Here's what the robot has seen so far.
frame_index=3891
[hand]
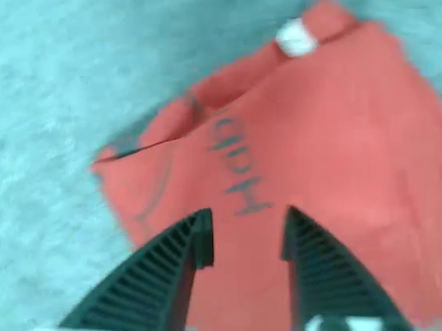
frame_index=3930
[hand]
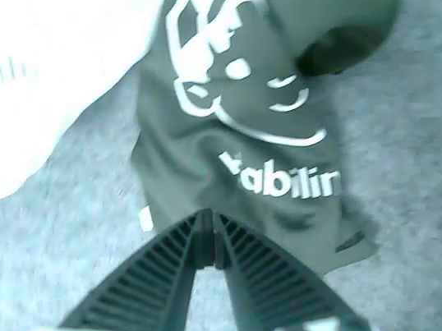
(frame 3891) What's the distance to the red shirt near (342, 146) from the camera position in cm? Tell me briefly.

Close to 17.4 centimeters.

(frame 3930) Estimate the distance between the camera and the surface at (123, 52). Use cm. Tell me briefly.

Roughly 18.5 centimeters from the viewpoint.

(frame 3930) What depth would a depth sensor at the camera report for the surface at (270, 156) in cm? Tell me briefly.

Maybe 19.5 centimeters.

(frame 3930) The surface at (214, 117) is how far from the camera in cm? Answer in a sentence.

The camera is 19.0 centimeters from the surface at (214, 117).

